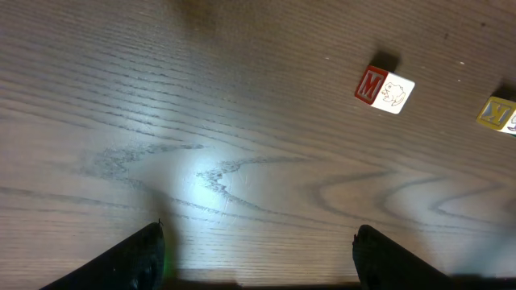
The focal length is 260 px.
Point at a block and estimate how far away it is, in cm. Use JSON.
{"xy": [384, 89], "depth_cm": 21.3}
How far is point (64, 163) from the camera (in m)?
0.21
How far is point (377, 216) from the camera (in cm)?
33.4
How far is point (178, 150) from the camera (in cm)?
23.0
